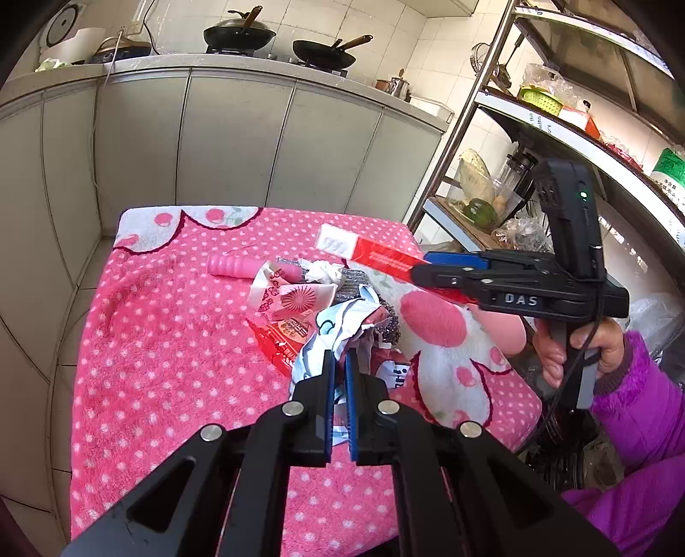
- How much distance separates the camera from the spot at (423, 436)?
- ~62 millimetres
- The spot at (335, 162) vs the spot at (408, 285), which is nearer the lens?
- the spot at (408, 285)
- does the camera sit more than 500 millimetres from the spot at (363, 158)
Return a boolean.
- true
- distance from the spot at (408, 285) to the spot at (423, 436)?
- ~346 millimetres
- Would you say the spot at (212, 284) or the spot at (186, 217) is farther from the camera?
- the spot at (186, 217)
- What's the range from the camera to the spot at (353, 67)?
- ~1137 millimetres
- Estimate, in the real 3D scene, the distance from the spot at (186, 217) to the spot at (353, 67).
- ~1486 millimetres
